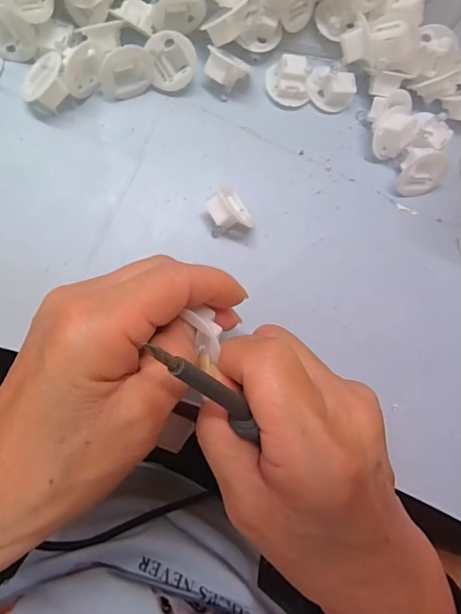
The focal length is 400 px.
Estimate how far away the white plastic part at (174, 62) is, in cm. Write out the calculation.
Edges: (168, 30), (168, 94)
Actual size ≈ 3.9 cm
Size in pixels = 94 - 30 = 64 px
Distance = focal length × actual size / size in pixels = 400 × 3.9 / 64 = 24.4 cm
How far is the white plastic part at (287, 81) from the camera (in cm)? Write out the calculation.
Edges: (287, 53), (287, 108)
Actual size ≈ 3.5 cm
Size in pixels = 108 - 53 = 55 px
Distance = focal length × actual size / size in pixels = 400 × 3.5 / 55 = 25.5 cm
